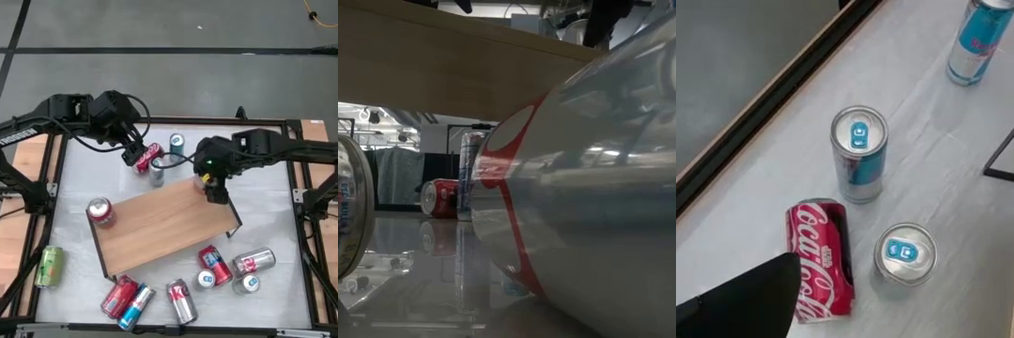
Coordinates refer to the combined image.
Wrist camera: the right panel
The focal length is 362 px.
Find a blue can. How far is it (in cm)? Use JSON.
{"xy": [979, 39], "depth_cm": 42.4}
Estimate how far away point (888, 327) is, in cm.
40.1
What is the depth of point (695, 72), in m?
1.44
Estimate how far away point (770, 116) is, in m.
0.46
